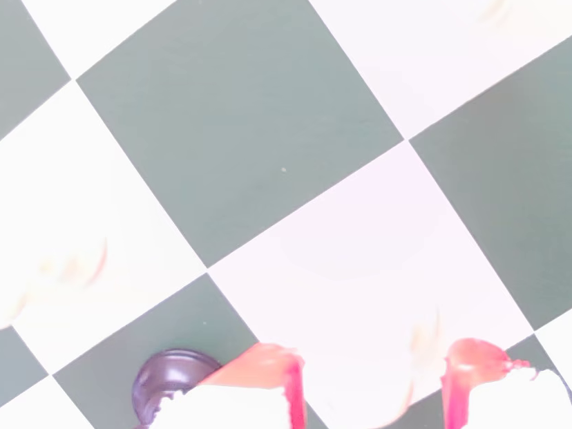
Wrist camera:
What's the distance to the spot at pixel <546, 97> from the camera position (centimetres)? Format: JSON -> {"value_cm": 11.9}
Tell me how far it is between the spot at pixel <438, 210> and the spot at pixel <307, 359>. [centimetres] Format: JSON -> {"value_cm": 3.2}
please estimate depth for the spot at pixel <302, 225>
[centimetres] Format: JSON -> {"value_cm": 12.9}
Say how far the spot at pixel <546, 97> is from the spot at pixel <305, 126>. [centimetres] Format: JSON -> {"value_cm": 3.6}
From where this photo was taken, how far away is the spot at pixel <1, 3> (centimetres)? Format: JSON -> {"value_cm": 12.7}
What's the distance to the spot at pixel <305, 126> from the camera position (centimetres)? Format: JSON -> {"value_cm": 12.5}
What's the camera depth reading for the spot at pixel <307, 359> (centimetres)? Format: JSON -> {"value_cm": 13.5}
